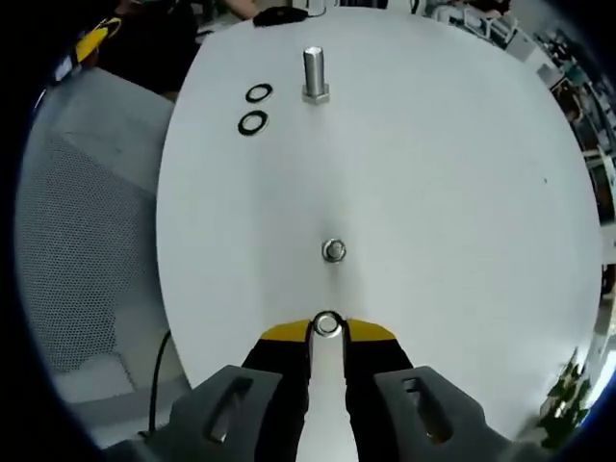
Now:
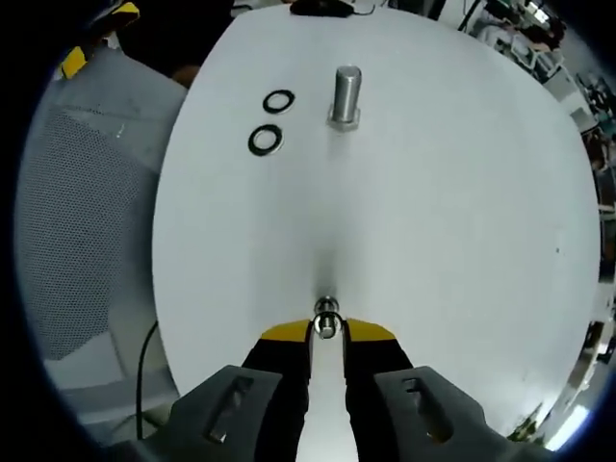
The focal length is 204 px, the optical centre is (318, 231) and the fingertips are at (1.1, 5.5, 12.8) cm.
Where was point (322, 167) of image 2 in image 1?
[305, 138]
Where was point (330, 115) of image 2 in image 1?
[304, 92]
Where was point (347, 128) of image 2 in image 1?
[321, 100]
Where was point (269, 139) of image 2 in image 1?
[256, 122]
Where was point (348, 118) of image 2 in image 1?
[320, 91]
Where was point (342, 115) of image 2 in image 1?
[314, 89]
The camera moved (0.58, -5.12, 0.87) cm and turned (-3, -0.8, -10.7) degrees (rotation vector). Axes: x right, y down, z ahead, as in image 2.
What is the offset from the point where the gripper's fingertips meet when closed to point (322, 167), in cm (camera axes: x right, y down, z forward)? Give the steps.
In image 1: (305, 138)
Lens distortion: too large to triangulate
Estimated depth ≈ 17.4 cm
Right of the camera ≈ 0.4 cm
Down from the camera ≈ -5.7 cm
From the fingertips = (right, down, depth) − fingertips = (0.4, -5.7, 17.4) − (1.1, 5.5, 12.8) = (-0.7, -11.2, 4.6) cm
Between the fingers? no
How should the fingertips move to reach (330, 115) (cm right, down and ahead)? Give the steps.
In image 1: (304, 92)
Lens distortion: too large to triangulate
Estimated depth ≈ 16.9 cm
Right of the camera ≈ 1.2 cm
Down from the camera ≈ -11.0 cm
From the fingertips = (right, down, depth) − fingertips = (1.2, -11.0, 16.9) − (1.1, 5.5, 12.8) = (0.1, -16.5, 4.1) cm
Between the fingers? no
